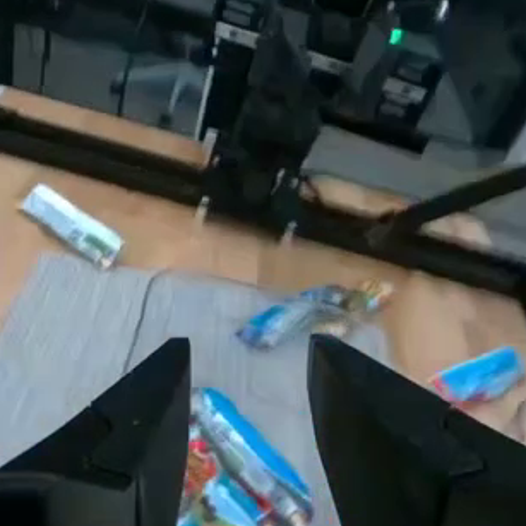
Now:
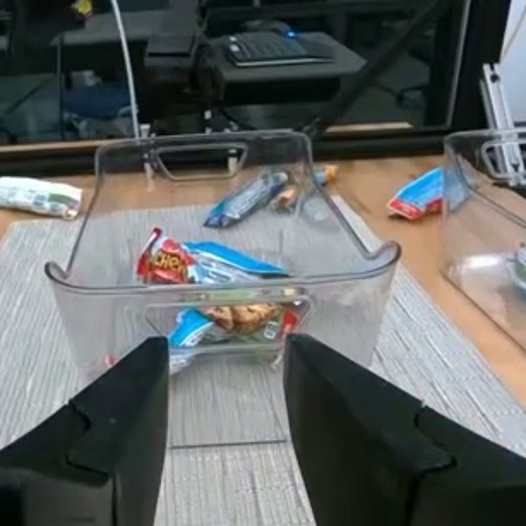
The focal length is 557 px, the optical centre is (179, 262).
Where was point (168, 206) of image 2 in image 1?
[207, 278]
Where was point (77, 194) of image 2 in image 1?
[116, 243]
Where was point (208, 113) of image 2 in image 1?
[278, 172]
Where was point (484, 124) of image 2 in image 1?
out of view
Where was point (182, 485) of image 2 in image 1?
out of view
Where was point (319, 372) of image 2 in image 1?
on the gripper
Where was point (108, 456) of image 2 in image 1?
on the gripper
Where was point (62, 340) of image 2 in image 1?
hidden
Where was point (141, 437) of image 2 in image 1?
on the gripper
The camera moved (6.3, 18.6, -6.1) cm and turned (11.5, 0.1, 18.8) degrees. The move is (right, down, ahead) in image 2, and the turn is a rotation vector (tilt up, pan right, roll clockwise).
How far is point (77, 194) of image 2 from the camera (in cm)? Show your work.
Match in image 1: (116, 243)
Lens distortion: small
With the camera's turn undone = (116, 243) rotated by (-11.5, -0.1, -18.8) degrees = (130, 376)
Disparity in y = 376 - 194 = 182 px
Pixels from centre = 376 - 262 = 114 px
Depth = (focal length × move down - pixels from centre × move ahead) / disparity = (557 × 18.6 - 114 × (-6.1)) / 182 = (10360.2 - (-695.4)) / 182 = 11055.6 / 182 = 60.7 cm
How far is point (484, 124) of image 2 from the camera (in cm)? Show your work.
Match in image 1: out of view, so can't triangulate
Depth ≈ 69.9 cm
